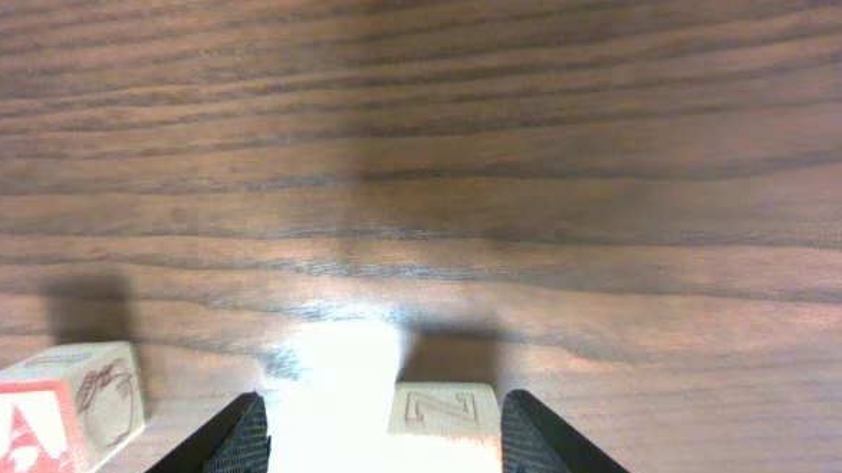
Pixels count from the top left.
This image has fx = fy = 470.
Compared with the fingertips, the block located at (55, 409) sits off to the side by 8.4 cm to the left.
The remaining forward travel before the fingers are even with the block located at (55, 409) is 2.0 cm.
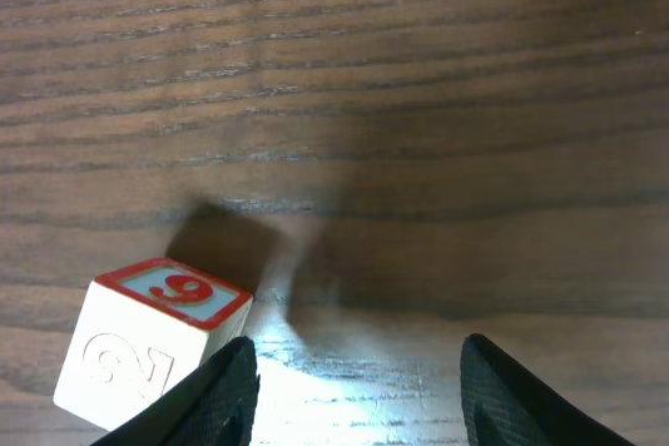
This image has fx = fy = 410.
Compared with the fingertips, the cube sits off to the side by 4.2 cm to the left.
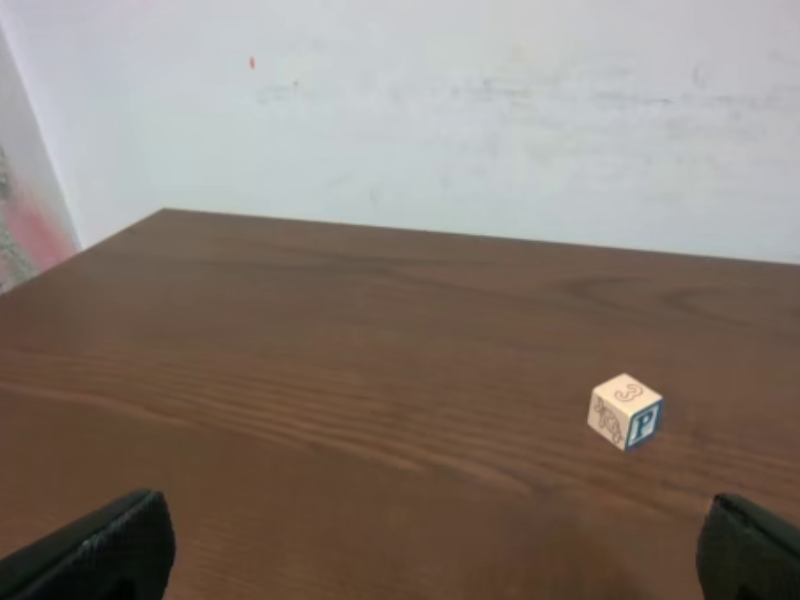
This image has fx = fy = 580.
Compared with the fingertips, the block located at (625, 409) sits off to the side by 11.5 cm to the right.
